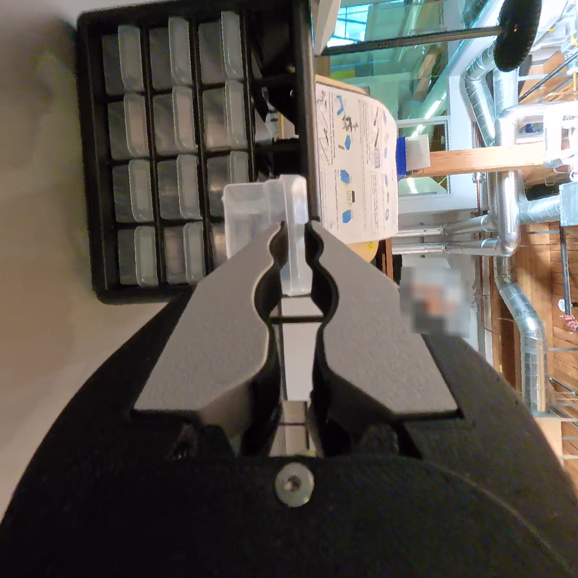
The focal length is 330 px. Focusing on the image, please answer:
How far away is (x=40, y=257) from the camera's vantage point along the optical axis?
259 millimetres

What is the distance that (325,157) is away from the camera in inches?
22.08

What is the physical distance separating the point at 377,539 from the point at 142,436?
0.137 ft

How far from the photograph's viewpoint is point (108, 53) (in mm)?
291

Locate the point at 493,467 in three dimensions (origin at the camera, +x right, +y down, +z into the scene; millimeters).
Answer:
(35, 29, 58)

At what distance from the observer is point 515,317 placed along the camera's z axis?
10.794 feet

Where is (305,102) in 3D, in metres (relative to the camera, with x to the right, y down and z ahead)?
(0.015, -0.159, 0.261)

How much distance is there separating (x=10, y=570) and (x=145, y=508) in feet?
0.06

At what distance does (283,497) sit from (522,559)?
0.03 metres

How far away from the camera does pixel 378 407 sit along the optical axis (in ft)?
0.22

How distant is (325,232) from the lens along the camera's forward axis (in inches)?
4.72

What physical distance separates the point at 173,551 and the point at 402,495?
3.2cm

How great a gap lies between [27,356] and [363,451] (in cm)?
27.9

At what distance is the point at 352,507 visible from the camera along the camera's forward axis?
5.0 cm

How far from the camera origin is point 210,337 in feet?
0.27

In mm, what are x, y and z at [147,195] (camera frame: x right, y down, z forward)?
(-131, -90, 302)

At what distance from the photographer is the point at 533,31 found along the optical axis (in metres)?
1.44
